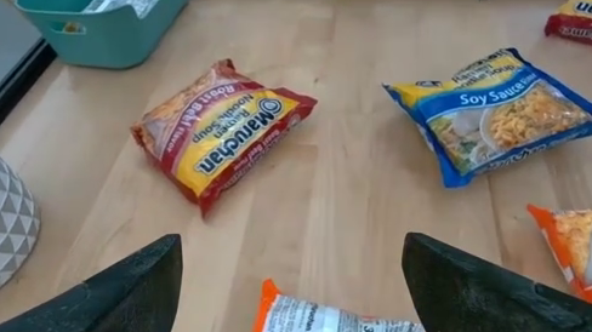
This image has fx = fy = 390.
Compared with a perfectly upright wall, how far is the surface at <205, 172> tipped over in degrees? 65°
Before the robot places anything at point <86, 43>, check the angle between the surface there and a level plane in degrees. 83°
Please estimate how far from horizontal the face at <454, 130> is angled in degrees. 23°
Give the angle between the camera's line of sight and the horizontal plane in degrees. 50°
